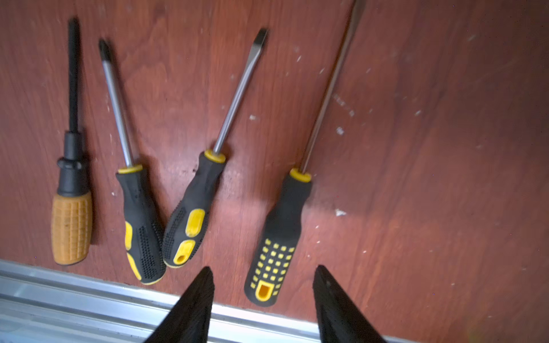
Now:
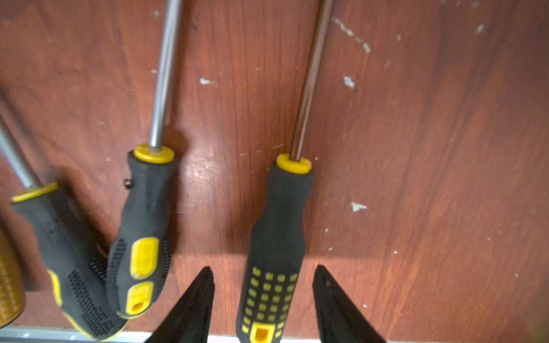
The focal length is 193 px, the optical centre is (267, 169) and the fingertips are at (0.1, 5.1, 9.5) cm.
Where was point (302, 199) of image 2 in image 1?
[303, 199]
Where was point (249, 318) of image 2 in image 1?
[257, 277]
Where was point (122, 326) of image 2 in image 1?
[162, 275]
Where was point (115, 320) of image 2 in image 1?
[158, 270]
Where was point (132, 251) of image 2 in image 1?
[189, 216]
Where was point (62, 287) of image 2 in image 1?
[134, 235]
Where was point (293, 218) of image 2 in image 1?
[296, 210]
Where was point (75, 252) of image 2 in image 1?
[146, 214]
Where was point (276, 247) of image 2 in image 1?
[283, 226]
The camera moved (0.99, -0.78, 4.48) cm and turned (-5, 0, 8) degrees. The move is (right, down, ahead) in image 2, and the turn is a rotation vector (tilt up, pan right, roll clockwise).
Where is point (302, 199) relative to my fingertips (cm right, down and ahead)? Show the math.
Same point in image 1: (303, 199)
Lens distortion: small, but non-square pixels can throw off triangulation
Depth by eye ≈ 7.8 cm
Right of the camera = (x − centre x) × depth / focal length = (302 − 267) × 7.8 / 193 = 1.4 cm
Down from the camera = (y − centre y) × depth / focal length = (199 − 169) × 7.8 / 193 = 1.2 cm
From the fingertips = (right, down, depth) − fingertips = (1.4, 1.2, 7.8) − (0.1, 5.1, 9.5) = (1.3, -3.9, -1.7) cm
If I closed now, would that point be between the fingertips? no
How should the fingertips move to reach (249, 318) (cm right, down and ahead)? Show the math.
Same point in image 1: (257, 277)
Lens distortion: small
Without the rotation = (257, 277) rotated by (5, 0, -8) degrees = (271, 256)
Disparity in y = 256 − 318 = -62 px
Pixels from centre = 256 − 169 = 87 px
Depth = (focal length × move down − pixels from centre × move ahead) / disparity = (193 × (-0.78) − 87 × 4.48) / (-62) = (-150.54 − 389.76) / (-62) = -540.3 / (-62) = 8.7 cm
Right of the camera ≈ -0.8 cm
Down from the camera ≈ 6.3 cm
From the fingertips = (right, down, depth) − fingertips = (-0.8, 6.3, 8.7) − (0.1, 5.1, 9.5) = (-0.9, 1.2, -0.8) cm
If I closed now, would that point be between the fingertips? yes
